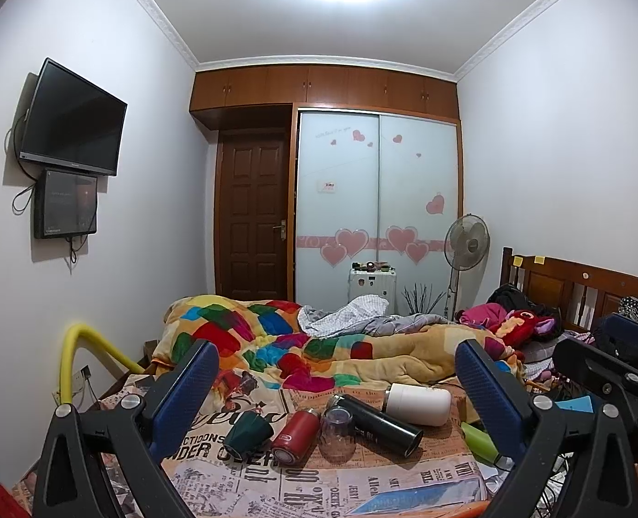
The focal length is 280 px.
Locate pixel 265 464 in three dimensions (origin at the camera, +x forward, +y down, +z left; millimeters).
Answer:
(416, 377, 106)

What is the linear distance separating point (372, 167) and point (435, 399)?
2.15m

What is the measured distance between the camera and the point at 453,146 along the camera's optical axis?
90.27 inches

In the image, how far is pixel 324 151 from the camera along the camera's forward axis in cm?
233.3

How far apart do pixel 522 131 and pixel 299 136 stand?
1.79 m

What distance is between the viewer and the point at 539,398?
5.9 centimetres

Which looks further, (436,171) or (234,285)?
(234,285)

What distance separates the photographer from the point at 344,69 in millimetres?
2181

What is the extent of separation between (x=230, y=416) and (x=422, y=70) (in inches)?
116.31

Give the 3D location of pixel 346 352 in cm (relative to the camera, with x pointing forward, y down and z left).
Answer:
(101.0, 35.0, -10.1)

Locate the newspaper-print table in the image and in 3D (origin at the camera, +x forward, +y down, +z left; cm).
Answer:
(337,485), at (36.7, 38.5, -2.4)

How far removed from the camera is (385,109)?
223.1cm

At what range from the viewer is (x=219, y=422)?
1.717 ft

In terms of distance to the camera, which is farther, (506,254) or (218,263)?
(218,263)

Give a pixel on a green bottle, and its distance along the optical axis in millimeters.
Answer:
[479,441], 421 millimeters

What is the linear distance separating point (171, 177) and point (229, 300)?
4.889 ft

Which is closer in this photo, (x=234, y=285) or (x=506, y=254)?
(x=506, y=254)

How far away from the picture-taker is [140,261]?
1.72 metres

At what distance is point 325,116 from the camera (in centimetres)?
229.4
